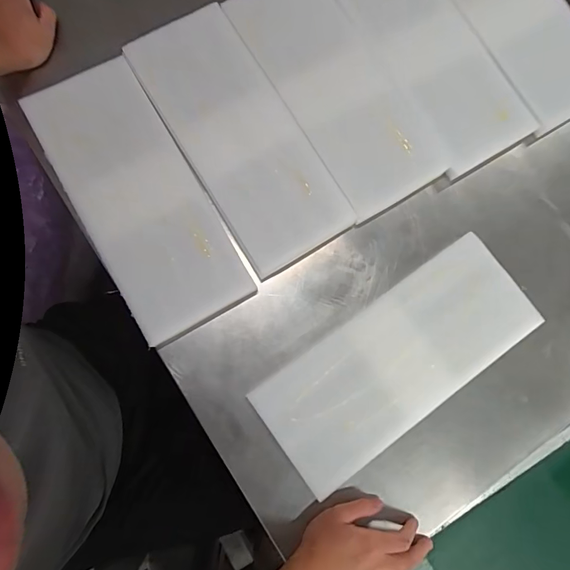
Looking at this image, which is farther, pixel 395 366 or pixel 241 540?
pixel 241 540

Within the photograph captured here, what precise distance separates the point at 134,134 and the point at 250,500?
20.52 inches

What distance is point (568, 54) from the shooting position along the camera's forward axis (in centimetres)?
59.4

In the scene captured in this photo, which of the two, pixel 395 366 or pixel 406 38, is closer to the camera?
pixel 395 366

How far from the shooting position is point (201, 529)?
55.5 centimetres

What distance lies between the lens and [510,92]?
59.3 cm

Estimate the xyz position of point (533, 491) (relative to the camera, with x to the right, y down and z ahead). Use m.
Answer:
(0.389, 0.322, 0.613)

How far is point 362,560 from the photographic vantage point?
453 mm

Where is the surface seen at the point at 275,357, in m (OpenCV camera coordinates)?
(-0.012, 0.098, 0.529)

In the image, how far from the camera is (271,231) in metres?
0.561

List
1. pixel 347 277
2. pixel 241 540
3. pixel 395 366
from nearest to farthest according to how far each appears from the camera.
pixel 395 366
pixel 347 277
pixel 241 540

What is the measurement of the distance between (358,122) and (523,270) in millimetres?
333

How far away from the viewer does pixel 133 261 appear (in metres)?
0.520

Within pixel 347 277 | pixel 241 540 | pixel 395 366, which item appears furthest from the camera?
pixel 241 540

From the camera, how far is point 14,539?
0.299 meters

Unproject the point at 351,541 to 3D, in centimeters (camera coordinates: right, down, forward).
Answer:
(7.7, 30.0, 45.8)

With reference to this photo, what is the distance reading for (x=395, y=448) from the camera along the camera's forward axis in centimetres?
51.8

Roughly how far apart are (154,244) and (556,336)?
1.932ft

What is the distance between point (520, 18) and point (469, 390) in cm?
55.5

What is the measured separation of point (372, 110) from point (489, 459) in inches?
20.46

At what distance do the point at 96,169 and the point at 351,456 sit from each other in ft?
1.680

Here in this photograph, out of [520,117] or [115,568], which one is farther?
[115,568]

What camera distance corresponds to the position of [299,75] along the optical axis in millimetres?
582
